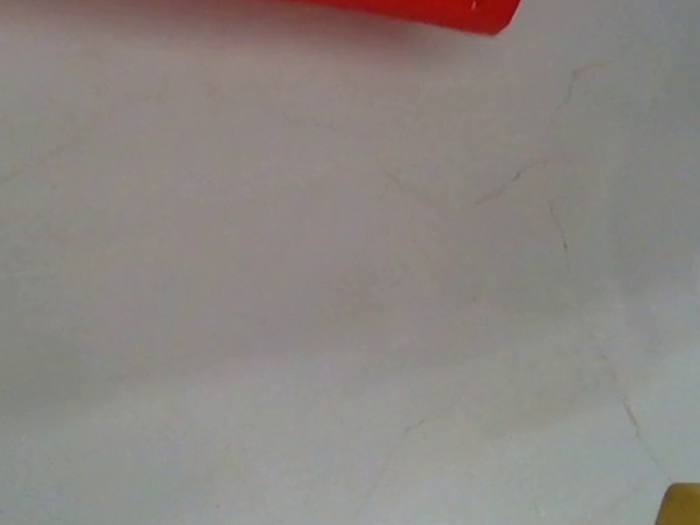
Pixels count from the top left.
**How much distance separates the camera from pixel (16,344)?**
7.1 inches

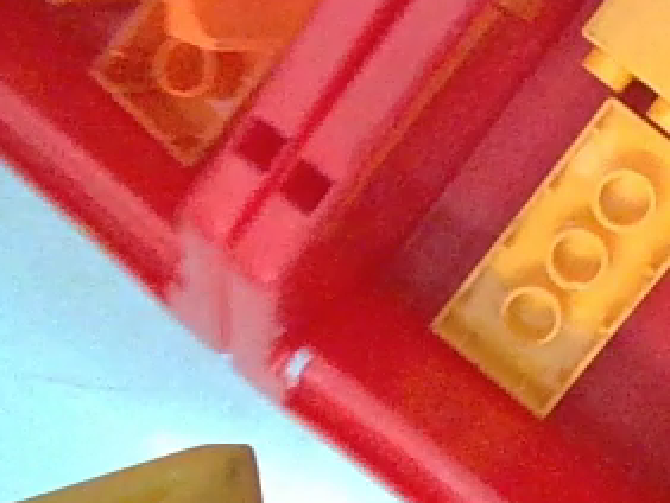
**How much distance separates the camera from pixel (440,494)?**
7.3 inches

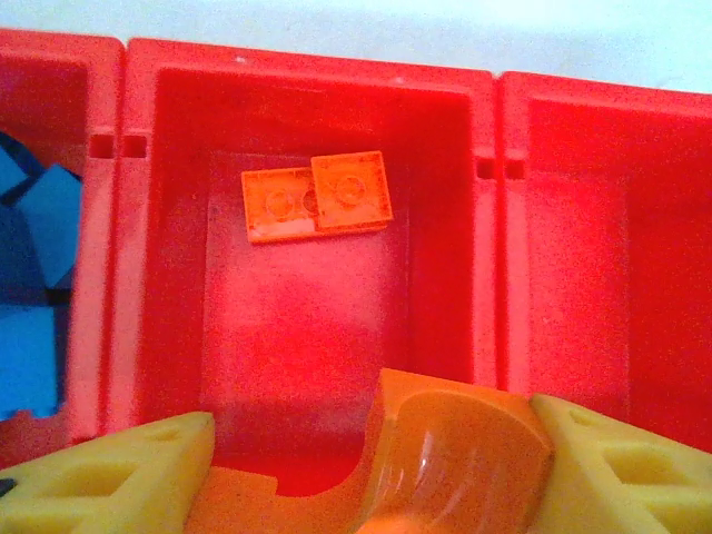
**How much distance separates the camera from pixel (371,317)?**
8.4 inches

